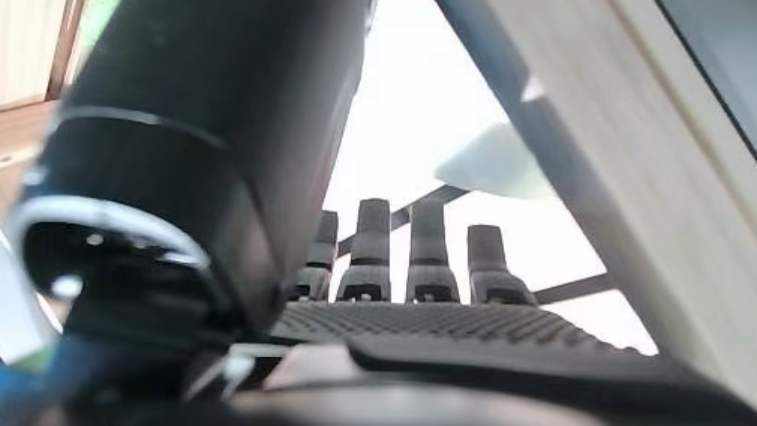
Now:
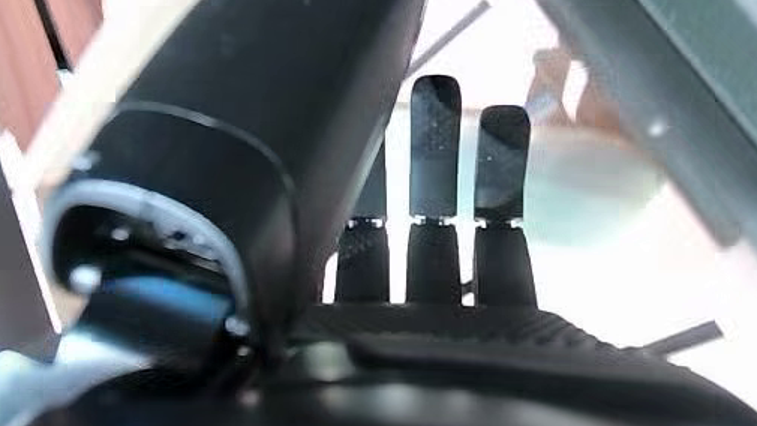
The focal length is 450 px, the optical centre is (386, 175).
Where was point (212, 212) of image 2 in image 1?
on the gripper
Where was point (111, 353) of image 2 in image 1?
moved
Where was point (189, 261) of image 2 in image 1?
on the gripper
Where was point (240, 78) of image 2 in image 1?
on the gripper
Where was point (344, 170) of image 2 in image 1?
moved
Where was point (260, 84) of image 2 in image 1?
on the gripper
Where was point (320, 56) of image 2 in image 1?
on the gripper
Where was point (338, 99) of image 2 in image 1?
on the gripper
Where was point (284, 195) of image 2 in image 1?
on the gripper
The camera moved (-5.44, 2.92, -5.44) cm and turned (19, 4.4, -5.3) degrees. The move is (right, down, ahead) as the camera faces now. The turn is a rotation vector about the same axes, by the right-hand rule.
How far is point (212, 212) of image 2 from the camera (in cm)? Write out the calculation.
In image 1: it moves with the camera, so can't triangulate
Estimated depth: about 4.9 cm
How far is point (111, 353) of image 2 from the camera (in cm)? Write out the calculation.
In image 1: it moved, so can't triangulate
Estimated depth: about 5.0 cm
